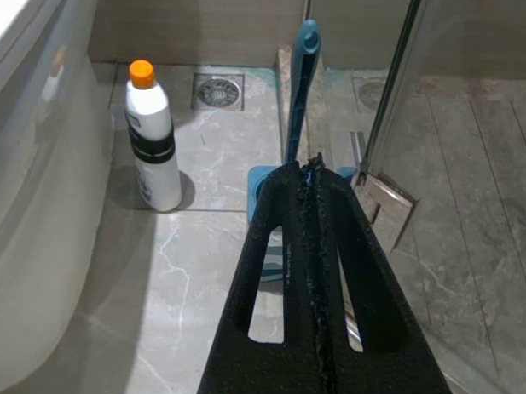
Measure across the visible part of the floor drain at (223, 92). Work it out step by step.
Real size ≈ 9.3 cm
Endpoints: (195, 91), (241, 93)
Apparent size = √((241 − 195)² + (93 − 91)²) = 46 px
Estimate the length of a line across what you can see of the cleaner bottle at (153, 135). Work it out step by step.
Real size ≈ 6.0 cm
Endpoints: (130, 139), (172, 132)
Apparent size = √((172 − 130)² + (139 − 132)²) = 43 px
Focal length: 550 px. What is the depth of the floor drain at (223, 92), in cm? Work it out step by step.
Distance = focal length × real size / apparent size = 550 × 9.3 / 46 = 111.2 cm
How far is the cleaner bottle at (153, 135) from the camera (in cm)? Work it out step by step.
Distance = focal length × real size / apparent size = 550 × 6.0 / 43 = 76.7 cm
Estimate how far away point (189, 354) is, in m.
0.76
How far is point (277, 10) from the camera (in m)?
1.00
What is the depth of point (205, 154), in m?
0.97
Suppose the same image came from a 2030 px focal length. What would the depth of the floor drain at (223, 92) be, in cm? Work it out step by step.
Distance = focal length × real size / apparent size = 2030 × 9.3 / 46 = 410.4 cm
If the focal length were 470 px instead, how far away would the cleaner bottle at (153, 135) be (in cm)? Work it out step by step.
Distance = focal length × real size / apparent size = 470 × 6.0 / 43 = 65.6 cm
